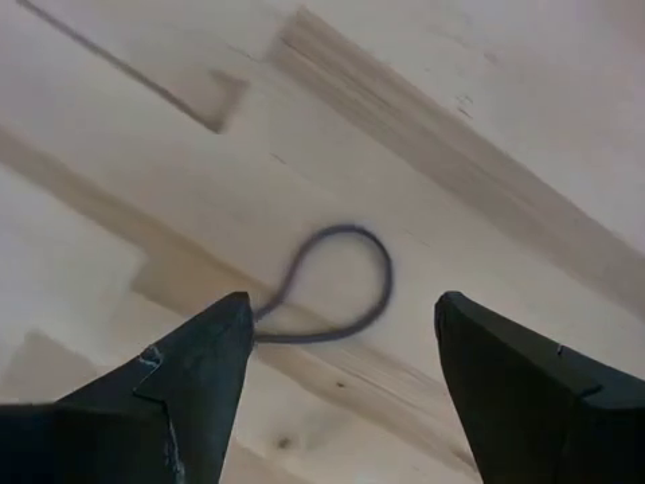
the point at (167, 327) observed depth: 14.4 cm
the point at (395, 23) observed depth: 12.4 cm
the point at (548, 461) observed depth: 6.7 cm
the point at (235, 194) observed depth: 13.4 cm
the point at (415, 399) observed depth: 15.3 cm
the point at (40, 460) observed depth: 3.4 cm
